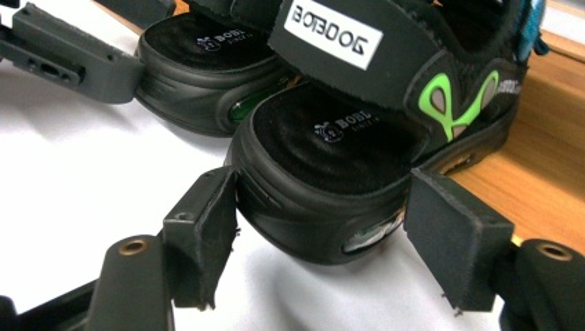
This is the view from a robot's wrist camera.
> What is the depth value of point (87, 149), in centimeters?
15.7 centimeters
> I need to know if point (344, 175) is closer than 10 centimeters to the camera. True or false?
true
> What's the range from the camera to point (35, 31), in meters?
0.106 meters
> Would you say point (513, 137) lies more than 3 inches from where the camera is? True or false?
true
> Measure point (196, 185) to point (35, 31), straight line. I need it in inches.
3.5 inches
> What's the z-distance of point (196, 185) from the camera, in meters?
0.081 meters
